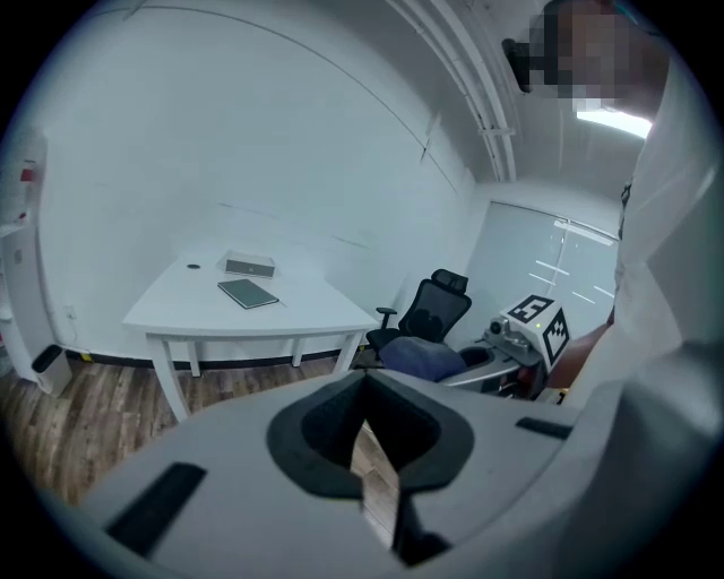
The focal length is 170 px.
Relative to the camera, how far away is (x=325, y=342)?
1.402 metres

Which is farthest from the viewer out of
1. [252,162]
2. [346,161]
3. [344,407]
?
[346,161]

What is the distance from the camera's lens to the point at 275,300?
0.618 metres

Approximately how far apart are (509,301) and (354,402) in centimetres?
248.2

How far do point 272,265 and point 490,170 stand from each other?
317.9 cm

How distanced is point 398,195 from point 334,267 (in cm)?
82.1

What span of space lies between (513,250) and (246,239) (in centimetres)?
275.0

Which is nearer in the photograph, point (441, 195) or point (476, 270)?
point (441, 195)

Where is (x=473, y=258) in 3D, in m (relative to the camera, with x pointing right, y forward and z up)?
(1.561, 2.139, 0.421)

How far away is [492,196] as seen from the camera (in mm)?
1952

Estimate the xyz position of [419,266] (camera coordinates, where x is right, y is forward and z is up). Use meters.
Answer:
(0.655, 1.910, 0.255)

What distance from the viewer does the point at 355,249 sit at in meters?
1.275

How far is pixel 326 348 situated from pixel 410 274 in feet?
3.848

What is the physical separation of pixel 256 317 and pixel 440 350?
52.2cm

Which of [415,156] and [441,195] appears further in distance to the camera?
[441,195]

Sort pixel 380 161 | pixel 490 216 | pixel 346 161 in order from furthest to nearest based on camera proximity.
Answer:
pixel 490 216 → pixel 380 161 → pixel 346 161

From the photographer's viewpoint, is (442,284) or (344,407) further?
(442,284)

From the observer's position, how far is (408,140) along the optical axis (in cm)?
114.2

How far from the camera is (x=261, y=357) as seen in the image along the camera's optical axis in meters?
1.058

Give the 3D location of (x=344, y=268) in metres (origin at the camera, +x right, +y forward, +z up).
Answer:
(-0.136, 1.278, 0.149)

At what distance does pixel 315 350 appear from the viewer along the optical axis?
1.366 meters

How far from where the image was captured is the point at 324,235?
42.28 inches

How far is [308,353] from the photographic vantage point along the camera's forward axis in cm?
133.2
